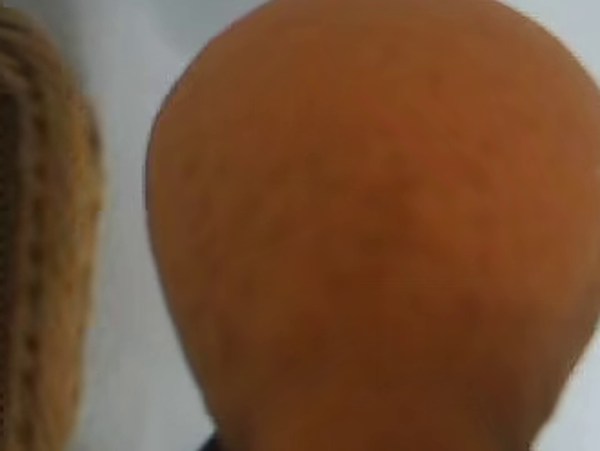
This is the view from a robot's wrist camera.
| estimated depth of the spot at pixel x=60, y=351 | 26.1 cm |
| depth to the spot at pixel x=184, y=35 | 31.7 cm |
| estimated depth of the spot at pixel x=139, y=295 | 35.3 cm |
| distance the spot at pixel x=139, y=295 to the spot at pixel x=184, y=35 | 9.9 cm |
